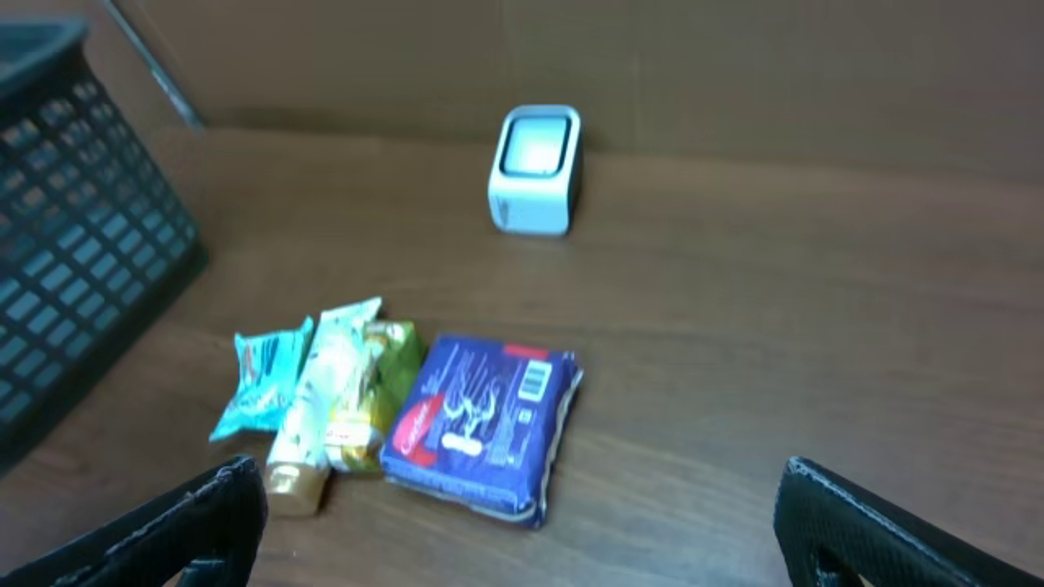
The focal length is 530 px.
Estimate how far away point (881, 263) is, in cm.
48.5
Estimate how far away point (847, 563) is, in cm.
7.6
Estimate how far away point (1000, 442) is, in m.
0.370
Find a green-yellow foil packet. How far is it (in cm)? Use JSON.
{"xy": [367, 406], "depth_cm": 43.7}
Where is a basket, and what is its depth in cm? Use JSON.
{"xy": [103, 255], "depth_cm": 54.5}
